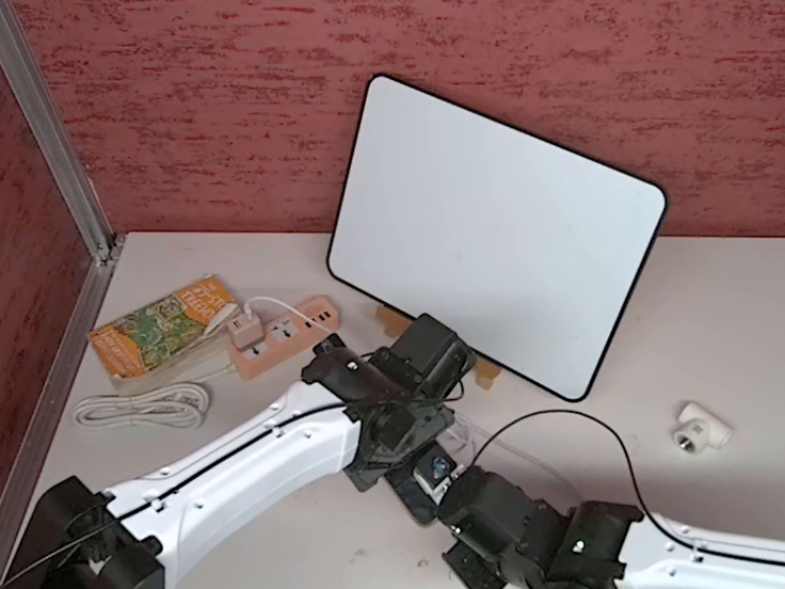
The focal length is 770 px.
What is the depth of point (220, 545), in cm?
51.0
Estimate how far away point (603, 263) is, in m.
0.891
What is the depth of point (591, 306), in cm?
91.9
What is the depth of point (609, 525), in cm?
59.9
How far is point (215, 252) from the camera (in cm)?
121.8
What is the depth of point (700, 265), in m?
1.235
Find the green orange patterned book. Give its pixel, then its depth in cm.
(185, 335), 107.6 cm
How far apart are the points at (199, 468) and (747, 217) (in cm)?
101.6
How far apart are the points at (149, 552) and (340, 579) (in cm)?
48.2
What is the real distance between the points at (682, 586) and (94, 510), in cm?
38.7
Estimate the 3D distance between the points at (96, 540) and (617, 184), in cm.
64.2
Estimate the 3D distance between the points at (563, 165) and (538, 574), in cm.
47.7
